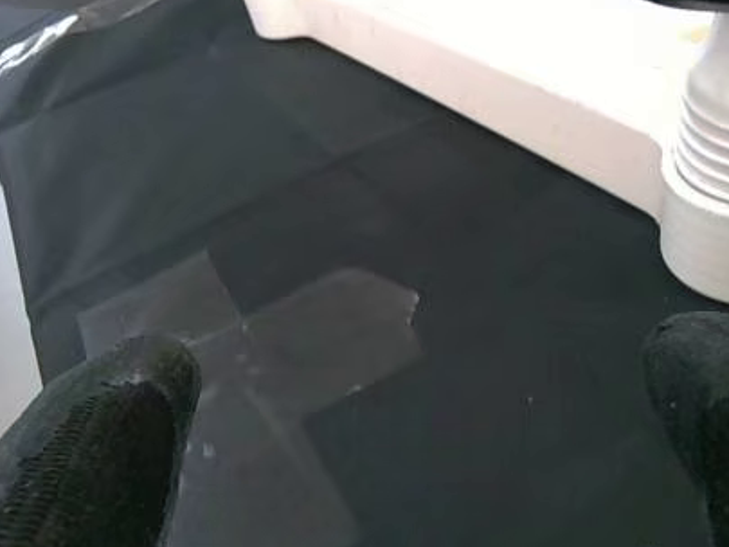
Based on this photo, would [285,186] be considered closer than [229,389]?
No

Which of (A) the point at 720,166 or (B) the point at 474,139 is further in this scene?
(B) the point at 474,139

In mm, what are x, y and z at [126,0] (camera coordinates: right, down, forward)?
(-202, -232, 630)

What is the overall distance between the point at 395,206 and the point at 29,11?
1.744ft

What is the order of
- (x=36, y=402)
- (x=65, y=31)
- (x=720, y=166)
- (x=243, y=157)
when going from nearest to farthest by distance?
(x=36, y=402) → (x=720, y=166) → (x=243, y=157) → (x=65, y=31)

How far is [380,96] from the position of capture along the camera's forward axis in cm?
39.6

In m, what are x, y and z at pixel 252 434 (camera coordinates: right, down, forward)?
(-0.036, 0.053, 0.242)

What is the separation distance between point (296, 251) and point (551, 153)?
113 millimetres

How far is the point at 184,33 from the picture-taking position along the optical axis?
0.537 m

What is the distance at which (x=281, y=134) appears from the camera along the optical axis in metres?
0.393

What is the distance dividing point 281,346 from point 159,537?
0.613ft

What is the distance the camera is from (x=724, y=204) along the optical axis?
0.693ft

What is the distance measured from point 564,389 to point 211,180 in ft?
0.715

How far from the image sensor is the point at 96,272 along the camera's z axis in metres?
0.336

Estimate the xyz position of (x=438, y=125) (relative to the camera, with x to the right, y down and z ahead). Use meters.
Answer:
(0.036, -0.072, 0.357)

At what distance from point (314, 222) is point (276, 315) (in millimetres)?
57

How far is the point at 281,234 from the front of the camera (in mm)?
323

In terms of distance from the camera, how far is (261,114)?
41.4 cm

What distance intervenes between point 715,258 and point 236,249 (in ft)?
0.629

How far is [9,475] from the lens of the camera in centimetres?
6.8

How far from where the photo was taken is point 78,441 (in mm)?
73

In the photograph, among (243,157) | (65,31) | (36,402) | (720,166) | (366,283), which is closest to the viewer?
(36,402)

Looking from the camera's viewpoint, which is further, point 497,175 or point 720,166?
point 497,175
